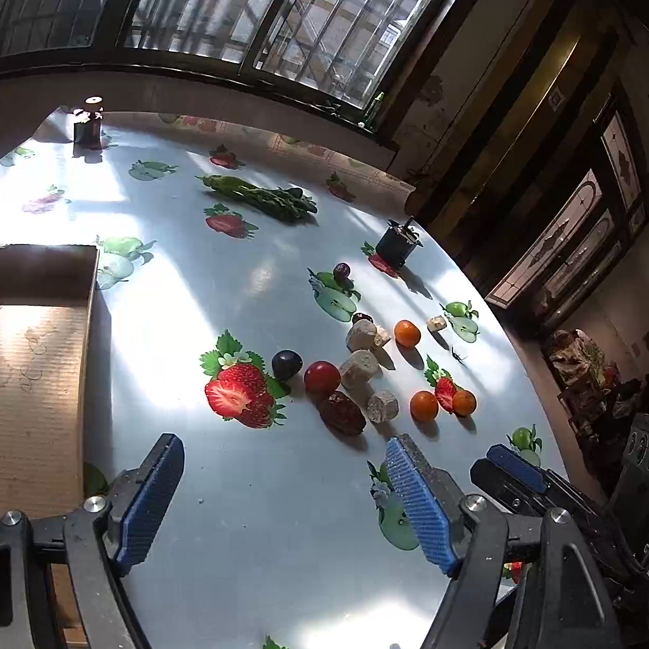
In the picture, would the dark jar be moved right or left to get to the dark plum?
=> right
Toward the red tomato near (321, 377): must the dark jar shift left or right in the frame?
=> right
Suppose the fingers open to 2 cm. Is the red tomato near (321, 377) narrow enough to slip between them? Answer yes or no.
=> no
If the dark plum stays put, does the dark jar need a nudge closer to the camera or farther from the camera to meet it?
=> closer
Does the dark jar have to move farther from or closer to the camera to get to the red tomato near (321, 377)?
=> closer
